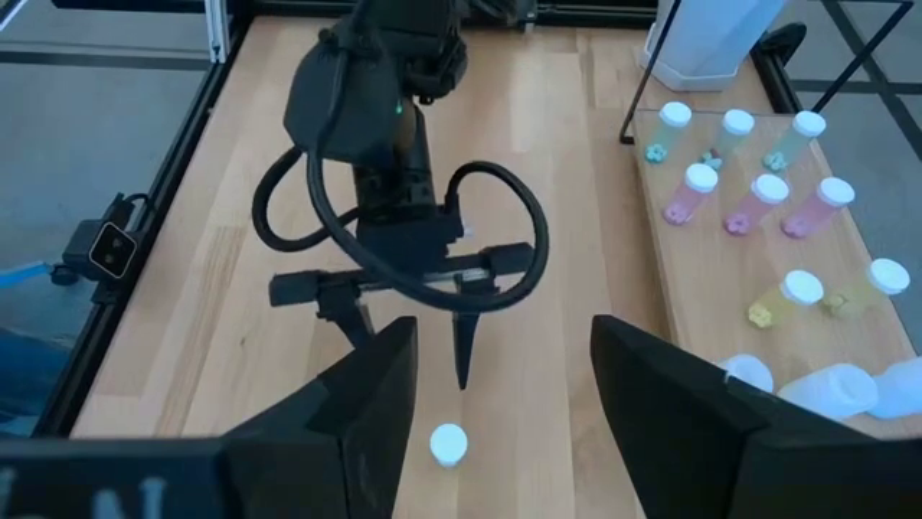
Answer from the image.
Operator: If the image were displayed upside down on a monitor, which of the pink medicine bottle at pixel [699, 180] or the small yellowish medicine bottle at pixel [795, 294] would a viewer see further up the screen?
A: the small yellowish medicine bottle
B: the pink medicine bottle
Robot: A
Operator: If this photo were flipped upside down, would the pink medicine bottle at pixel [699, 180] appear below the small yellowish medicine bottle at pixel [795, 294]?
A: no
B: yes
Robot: B
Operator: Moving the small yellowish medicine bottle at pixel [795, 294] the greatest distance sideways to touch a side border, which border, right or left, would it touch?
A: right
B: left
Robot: B
